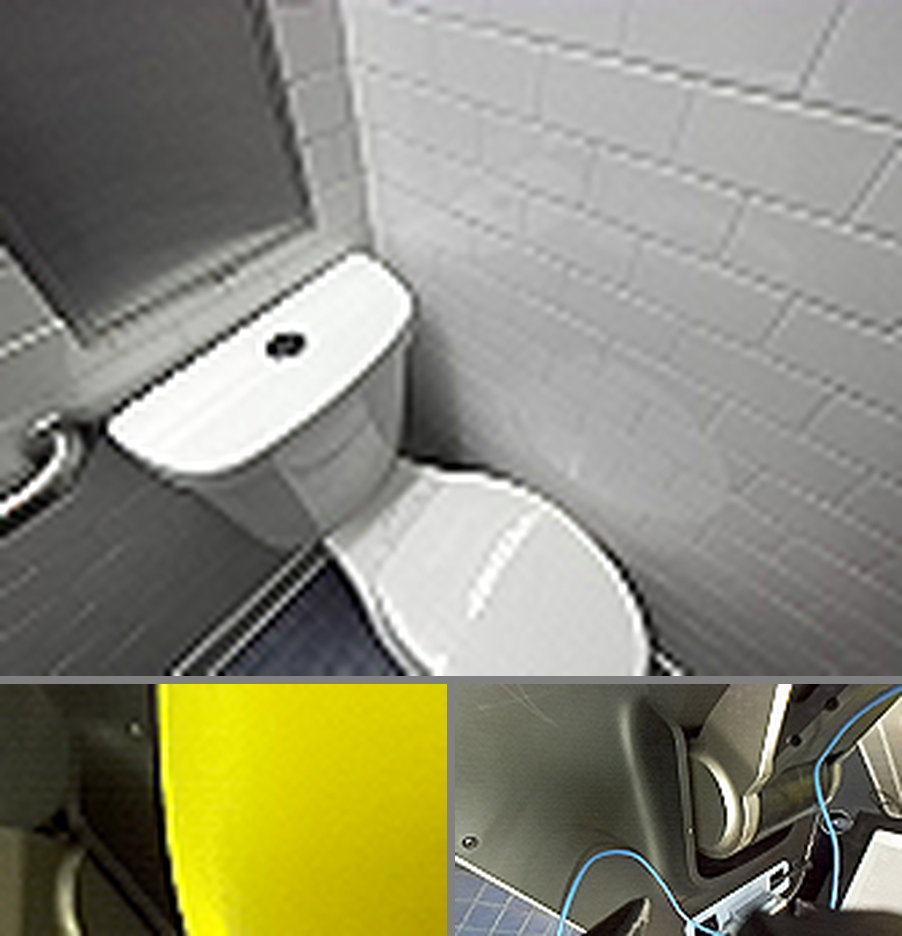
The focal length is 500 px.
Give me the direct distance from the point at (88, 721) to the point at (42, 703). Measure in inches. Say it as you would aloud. three inches
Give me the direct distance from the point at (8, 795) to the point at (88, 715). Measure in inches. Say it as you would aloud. five inches
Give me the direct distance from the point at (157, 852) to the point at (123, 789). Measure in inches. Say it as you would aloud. two inches
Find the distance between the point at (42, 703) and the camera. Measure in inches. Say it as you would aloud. fifteen inches
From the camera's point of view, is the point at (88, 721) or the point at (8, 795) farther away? the point at (8, 795)
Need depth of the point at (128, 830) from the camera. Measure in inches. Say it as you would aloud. thirteen inches
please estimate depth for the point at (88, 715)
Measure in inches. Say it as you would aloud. thirteen inches
